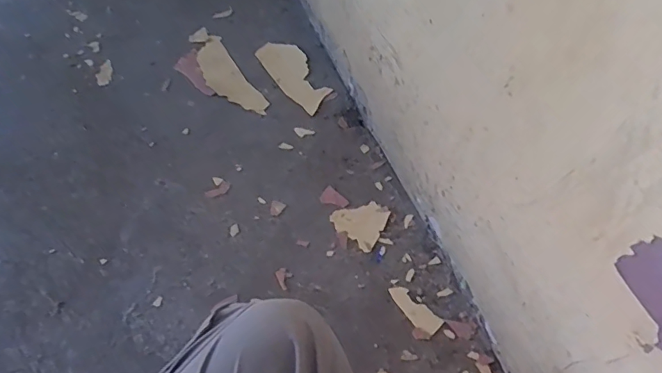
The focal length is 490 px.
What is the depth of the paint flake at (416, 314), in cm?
70.8
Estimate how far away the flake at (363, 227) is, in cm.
78.2
